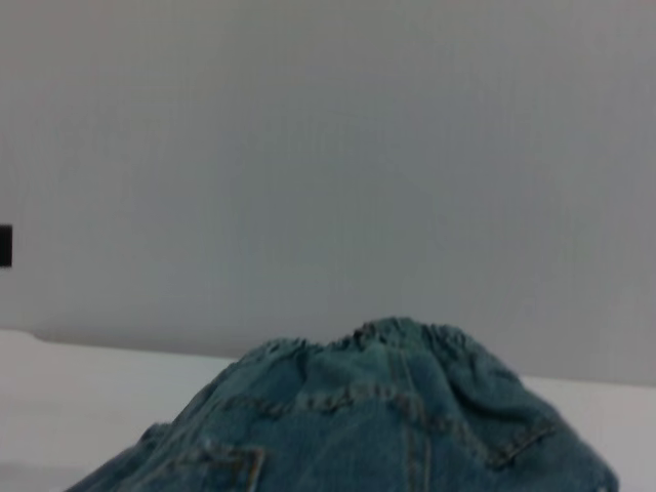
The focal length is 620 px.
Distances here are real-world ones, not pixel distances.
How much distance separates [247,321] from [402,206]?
0.17 metres

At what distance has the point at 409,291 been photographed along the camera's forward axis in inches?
19.25

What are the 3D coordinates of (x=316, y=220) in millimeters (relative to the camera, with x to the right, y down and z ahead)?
(-15, -22, 501)

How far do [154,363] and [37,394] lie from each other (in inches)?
3.46

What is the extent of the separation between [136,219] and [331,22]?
240mm

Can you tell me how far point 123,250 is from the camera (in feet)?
1.84

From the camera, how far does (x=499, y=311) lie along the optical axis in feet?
1.54

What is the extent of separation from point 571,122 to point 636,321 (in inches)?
5.82

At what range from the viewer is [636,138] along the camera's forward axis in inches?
16.67

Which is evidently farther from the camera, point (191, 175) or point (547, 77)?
point (191, 175)

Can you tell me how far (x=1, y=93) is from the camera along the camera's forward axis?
22.17 inches

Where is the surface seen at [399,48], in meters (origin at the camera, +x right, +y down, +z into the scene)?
(0.047, -0.146, 0.458)

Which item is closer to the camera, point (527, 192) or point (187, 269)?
point (527, 192)

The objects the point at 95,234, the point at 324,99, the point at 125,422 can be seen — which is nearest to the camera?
the point at 125,422

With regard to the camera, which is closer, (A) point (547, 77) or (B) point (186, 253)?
(A) point (547, 77)

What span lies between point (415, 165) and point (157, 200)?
228mm

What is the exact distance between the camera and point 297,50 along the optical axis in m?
0.48

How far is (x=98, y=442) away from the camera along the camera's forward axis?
0.37 meters

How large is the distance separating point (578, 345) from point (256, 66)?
32.4 cm

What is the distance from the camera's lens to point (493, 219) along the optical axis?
460 millimetres

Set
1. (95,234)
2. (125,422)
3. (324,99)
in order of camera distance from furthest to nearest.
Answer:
1. (95,234)
2. (324,99)
3. (125,422)

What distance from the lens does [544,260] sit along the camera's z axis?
0.46 metres

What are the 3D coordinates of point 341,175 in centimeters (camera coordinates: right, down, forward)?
(0.5, -5.7, 48.8)
